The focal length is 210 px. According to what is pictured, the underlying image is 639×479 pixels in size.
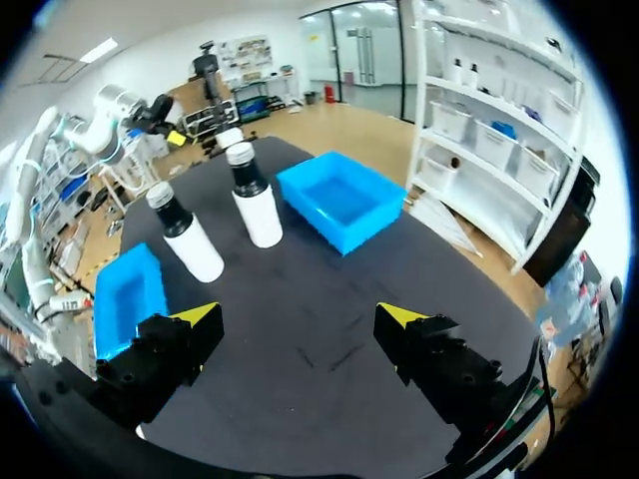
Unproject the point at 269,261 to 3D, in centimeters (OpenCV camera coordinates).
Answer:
(-7.2, 5.2, 38.4)

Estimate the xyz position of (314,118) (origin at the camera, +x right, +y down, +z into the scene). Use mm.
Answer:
(103, -1946, 3184)

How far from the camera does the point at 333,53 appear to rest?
3.104 m

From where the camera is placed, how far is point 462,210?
1200mm

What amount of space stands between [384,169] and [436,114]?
90.7cm

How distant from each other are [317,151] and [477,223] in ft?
6.034

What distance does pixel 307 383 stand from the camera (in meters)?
0.236

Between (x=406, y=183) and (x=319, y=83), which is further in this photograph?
(x=319, y=83)

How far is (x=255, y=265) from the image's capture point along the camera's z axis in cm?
38.1

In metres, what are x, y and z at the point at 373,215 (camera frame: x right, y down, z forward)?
(0.111, -0.031, 0.344)

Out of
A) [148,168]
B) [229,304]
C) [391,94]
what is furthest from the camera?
[391,94]

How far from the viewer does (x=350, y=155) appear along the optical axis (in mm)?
2200

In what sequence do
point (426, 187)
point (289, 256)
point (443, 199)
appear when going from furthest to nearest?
1. point (426, 187)
2. point (443, 199)
3. point (289, 256)

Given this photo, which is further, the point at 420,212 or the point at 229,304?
the point at 420,212

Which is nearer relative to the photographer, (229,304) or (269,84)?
(229,304)

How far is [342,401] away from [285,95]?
510.9cm

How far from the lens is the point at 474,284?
0.292 m

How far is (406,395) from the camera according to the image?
7.97 inches

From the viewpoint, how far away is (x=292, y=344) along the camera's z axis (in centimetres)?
27.8

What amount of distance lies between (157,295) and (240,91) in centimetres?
435.3

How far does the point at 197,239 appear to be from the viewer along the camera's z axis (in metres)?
0.295

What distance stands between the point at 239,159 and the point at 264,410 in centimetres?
35.7

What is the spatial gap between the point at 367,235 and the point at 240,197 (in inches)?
9.17
